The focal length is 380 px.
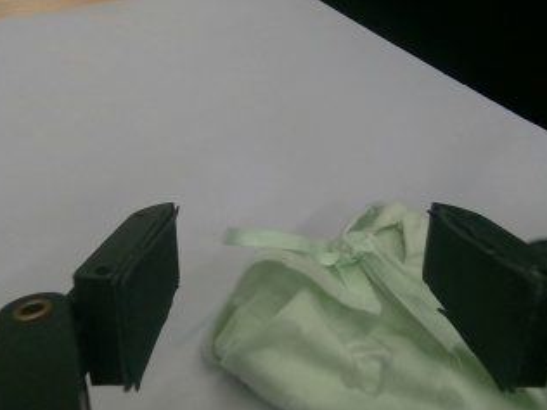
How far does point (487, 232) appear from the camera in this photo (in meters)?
0.086

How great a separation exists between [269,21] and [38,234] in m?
0.309

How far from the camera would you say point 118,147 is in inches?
8.94

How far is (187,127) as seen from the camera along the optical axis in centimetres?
25.3

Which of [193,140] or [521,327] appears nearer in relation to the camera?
[521,327]

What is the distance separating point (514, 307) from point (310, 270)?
0.089 metres

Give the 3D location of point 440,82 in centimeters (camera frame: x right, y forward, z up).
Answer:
(16.7, 38.0, 12.3)

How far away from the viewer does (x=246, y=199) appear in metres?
0.223

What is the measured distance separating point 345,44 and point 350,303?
12.45 inches

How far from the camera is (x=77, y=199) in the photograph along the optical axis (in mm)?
196

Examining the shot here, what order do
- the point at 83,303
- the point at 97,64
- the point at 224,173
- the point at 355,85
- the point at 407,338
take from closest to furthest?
the point at 83,303 < the point at 407,338 < the point at 224,173 < the point at 97,64 < the point at 355,85

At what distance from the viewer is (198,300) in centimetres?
17.6

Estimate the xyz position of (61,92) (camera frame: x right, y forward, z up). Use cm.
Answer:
(-14.3, 24.8, 7.6)

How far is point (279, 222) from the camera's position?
21.8 centimetres

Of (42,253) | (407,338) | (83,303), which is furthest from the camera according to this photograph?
(42,253)

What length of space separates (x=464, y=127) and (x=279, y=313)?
0.902 feet

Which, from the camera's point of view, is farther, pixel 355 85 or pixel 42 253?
pixel 355 85

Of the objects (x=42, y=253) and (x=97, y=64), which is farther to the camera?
(x=97, y=64)

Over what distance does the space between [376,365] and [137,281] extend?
0.351ft

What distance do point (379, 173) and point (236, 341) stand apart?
17.0 centimetres

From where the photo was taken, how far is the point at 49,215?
0.186m

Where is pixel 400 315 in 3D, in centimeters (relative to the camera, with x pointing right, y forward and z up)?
(5.2, 15.6, -4.6)

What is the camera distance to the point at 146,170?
0.724 feet
